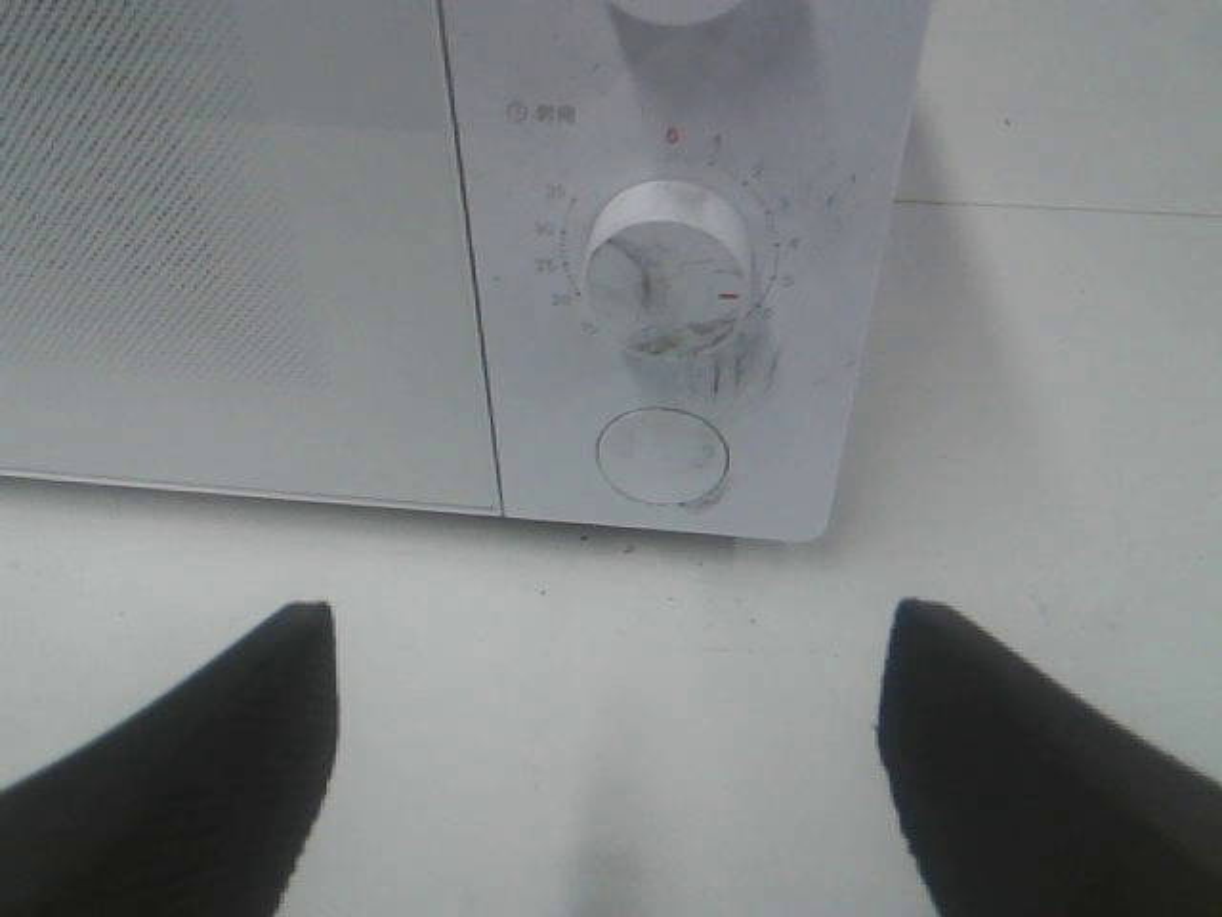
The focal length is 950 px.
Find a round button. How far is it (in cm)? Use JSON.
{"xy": [663, 457], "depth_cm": 25.7}
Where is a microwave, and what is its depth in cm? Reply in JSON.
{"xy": [520, 258], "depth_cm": 22.2}
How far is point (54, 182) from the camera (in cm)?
22.6
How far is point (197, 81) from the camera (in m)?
0.20
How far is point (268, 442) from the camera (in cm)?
27.2
